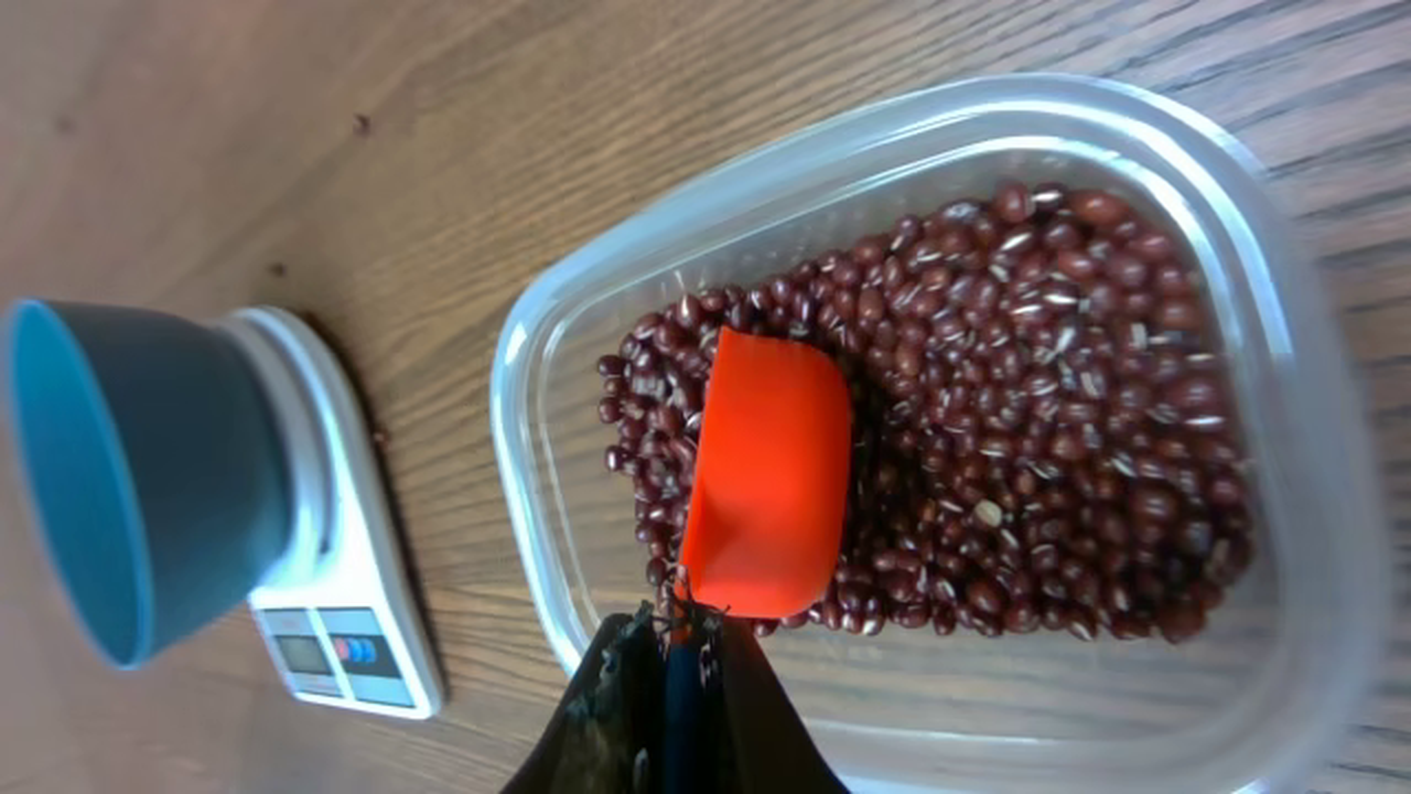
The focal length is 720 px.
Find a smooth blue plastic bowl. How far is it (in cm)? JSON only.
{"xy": [139, 409], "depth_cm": 27.0}
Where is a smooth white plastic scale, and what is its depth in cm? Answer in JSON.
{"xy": [336, 609], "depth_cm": 36.3}
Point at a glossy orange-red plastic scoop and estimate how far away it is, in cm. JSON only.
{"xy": [761, 541], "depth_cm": 14.2}
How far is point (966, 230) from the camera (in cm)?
13.8
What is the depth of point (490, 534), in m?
0.31
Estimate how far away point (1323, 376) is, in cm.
13.8
